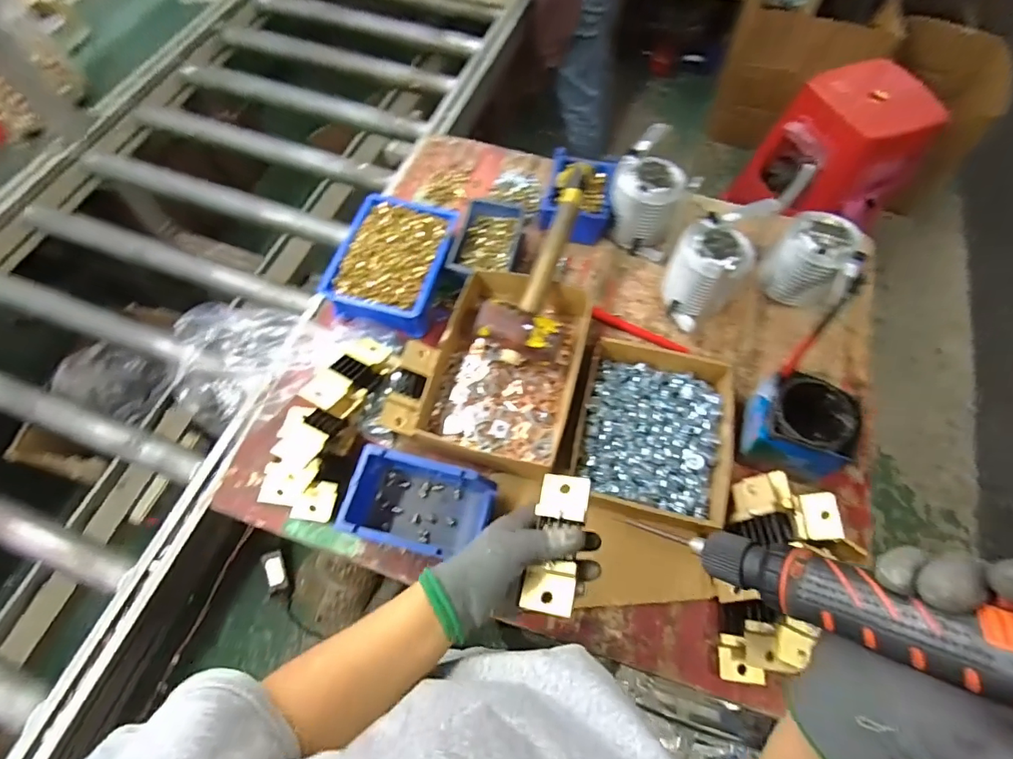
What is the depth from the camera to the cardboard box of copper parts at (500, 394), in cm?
65.1
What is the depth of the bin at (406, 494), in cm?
56.5
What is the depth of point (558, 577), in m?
0.44
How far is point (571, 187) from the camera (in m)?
0.63
